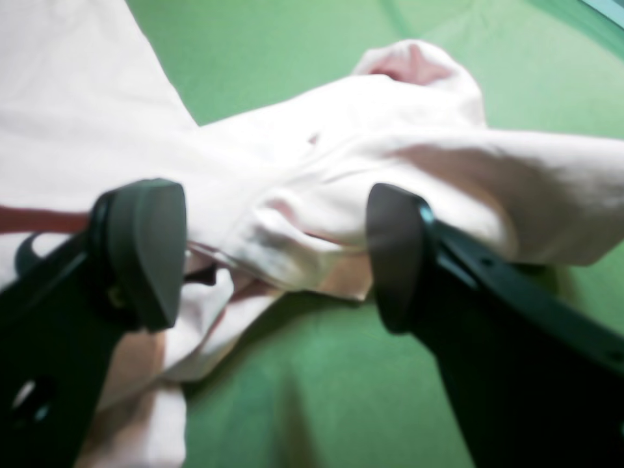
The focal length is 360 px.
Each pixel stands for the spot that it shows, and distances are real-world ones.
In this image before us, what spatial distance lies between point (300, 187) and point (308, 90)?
0.128 meters

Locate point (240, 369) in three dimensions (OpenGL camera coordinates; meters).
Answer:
(-0.032, -0.061, -0.157)

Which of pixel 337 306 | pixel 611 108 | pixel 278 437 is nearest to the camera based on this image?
pixel 278 437

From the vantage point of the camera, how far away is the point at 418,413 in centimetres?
16.4

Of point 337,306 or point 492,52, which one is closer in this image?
point 337,306

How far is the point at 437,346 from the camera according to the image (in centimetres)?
8.1

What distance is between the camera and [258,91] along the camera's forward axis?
244 millimetres

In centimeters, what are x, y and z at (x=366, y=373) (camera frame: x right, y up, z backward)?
(2.4, -6.4, -16.8)

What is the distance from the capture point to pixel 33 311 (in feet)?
0.183

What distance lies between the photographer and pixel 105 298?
74 millimetres

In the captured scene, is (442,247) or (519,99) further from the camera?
(519,99)

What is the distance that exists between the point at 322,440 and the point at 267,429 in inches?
0.92

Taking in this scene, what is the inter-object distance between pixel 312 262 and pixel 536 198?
101mm

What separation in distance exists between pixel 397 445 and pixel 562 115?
0.891 feet

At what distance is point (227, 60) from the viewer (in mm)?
257

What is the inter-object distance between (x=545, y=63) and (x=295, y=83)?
0.221 m

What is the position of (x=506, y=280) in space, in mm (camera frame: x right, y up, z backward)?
(35, -9, -69)

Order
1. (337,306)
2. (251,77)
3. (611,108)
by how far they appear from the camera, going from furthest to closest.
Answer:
(611,108) → (251,77) → (337,306)

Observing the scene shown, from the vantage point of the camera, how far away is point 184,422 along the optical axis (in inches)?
5.61

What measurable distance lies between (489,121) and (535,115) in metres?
0.042

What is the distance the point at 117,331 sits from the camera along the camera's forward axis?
7.9cm

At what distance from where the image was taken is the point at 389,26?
0.299 m

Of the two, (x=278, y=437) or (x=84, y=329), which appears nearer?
(x=84, y=329)
